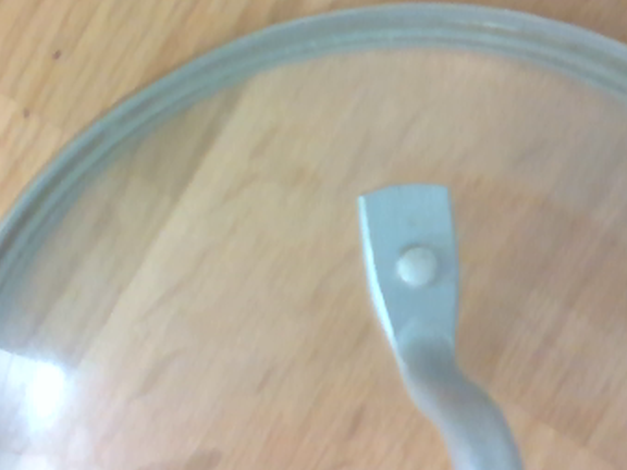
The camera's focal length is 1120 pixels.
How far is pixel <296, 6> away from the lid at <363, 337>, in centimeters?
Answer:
5.7cm
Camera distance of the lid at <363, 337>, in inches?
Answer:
7.6in
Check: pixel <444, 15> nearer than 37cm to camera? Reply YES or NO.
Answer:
YES
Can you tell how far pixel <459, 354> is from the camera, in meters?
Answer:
0.195m
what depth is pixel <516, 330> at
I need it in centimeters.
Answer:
19.6cm
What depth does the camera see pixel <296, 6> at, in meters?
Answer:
0.190m
